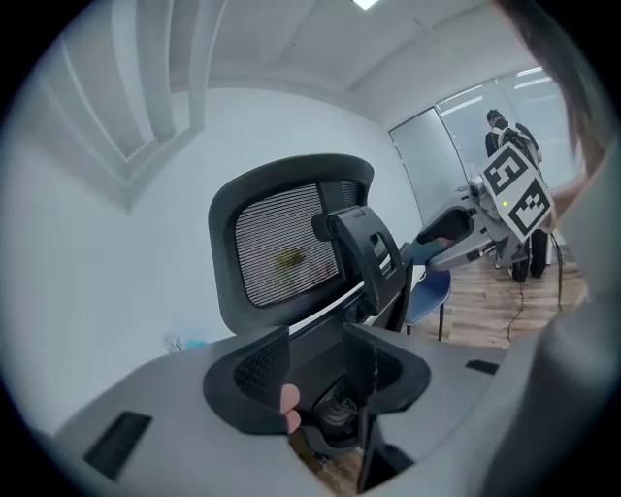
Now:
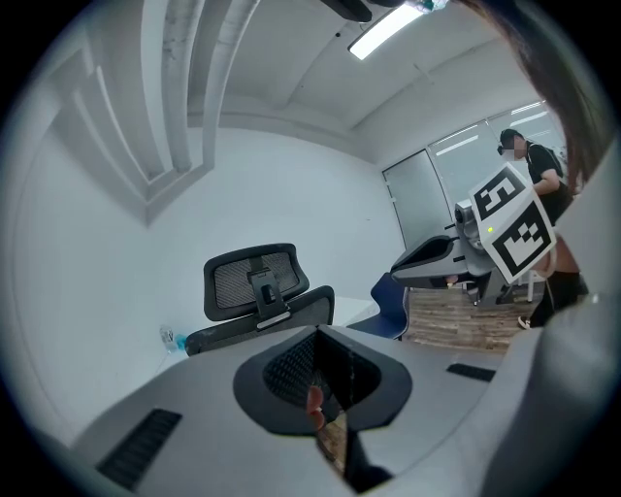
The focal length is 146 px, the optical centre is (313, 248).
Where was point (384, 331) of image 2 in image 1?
[427, 299]
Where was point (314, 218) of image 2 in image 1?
hidden
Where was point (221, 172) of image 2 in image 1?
[213, 133]
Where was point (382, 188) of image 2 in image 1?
[390, 149]
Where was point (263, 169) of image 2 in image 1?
[264, 127]
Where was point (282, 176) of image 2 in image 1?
[287, 133]
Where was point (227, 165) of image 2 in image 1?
[220, 125]
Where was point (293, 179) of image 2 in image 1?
[300, 137]
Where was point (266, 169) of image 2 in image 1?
[267, 127]
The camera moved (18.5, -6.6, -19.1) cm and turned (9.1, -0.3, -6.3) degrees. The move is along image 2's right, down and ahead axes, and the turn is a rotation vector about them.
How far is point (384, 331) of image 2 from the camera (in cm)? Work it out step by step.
Match in image 1: (427, 299)
Lens distortion: too large to triangulate
Estimated depth ≈ 89.1 cm
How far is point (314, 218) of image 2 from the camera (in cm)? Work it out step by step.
Match in image 1: hidden, so can't triangulate
Estimated depth ≈ 140.4 cm
